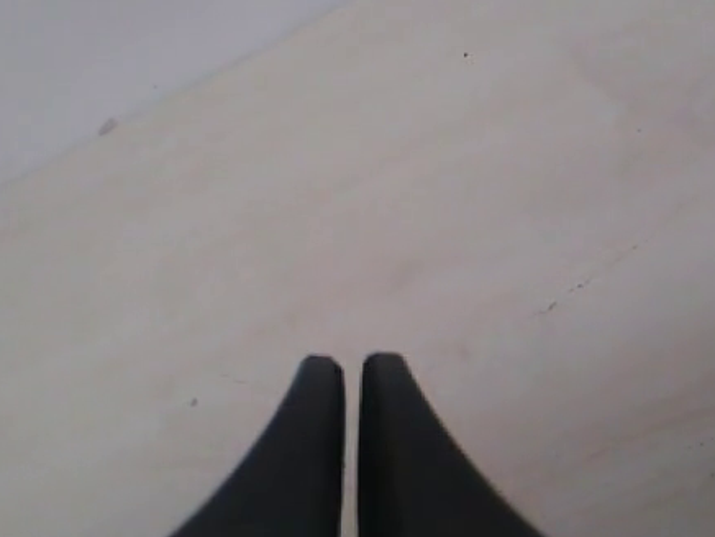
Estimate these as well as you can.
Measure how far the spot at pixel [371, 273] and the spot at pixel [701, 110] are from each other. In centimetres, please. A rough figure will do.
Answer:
Roughly 17 centimetres in a straight line.
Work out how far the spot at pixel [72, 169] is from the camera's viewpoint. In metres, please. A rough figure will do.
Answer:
It's about 0.65 metres away.
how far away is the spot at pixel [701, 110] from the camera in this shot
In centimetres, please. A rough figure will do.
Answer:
Looks like 37 centimetres.
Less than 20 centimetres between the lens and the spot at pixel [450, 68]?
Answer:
No
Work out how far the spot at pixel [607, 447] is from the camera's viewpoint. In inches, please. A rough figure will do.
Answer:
Looks like 11 inches.
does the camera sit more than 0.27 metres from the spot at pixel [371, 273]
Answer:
Yes
